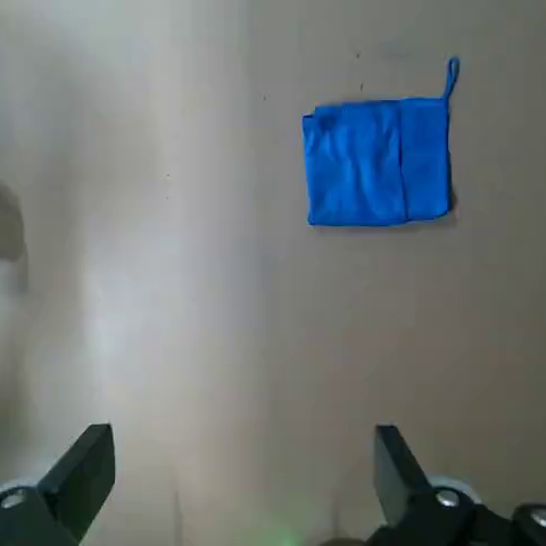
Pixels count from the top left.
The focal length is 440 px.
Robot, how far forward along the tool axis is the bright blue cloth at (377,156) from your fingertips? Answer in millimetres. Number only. 395
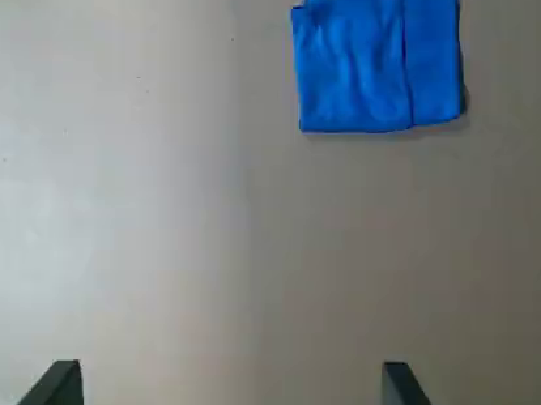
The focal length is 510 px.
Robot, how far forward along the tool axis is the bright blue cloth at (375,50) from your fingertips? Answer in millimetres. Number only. 396
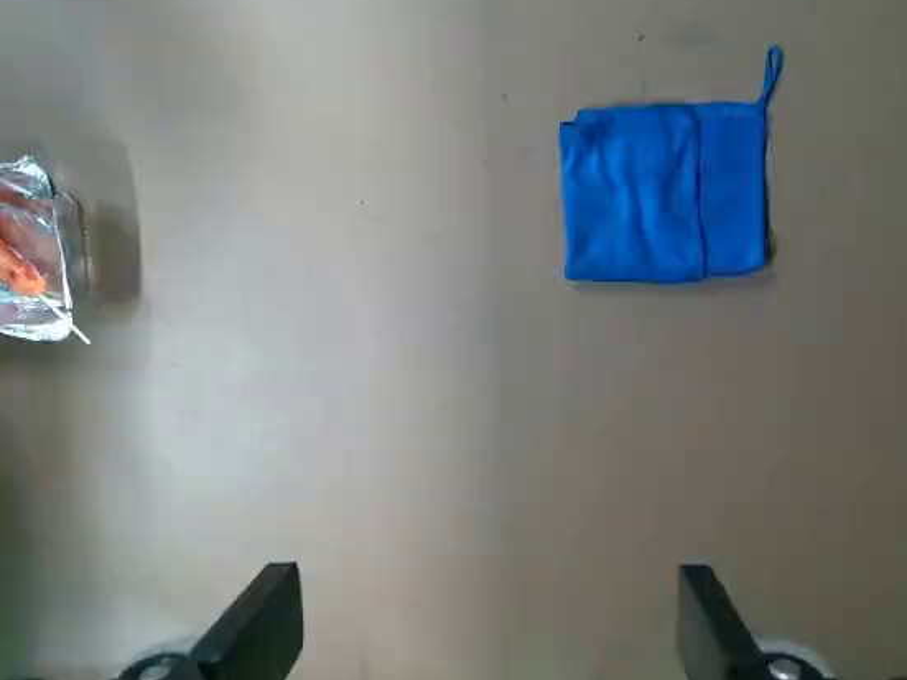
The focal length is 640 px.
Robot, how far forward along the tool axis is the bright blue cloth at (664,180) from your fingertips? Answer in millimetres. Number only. 401
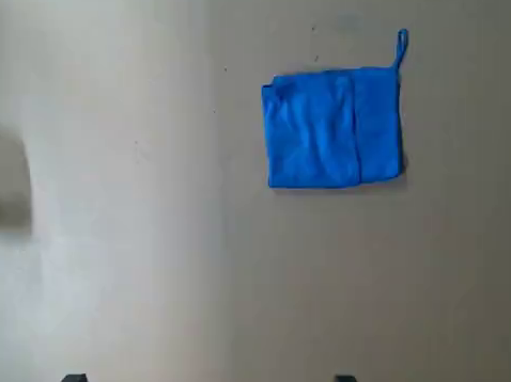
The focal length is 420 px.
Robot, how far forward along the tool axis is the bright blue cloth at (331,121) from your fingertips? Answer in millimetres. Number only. 395
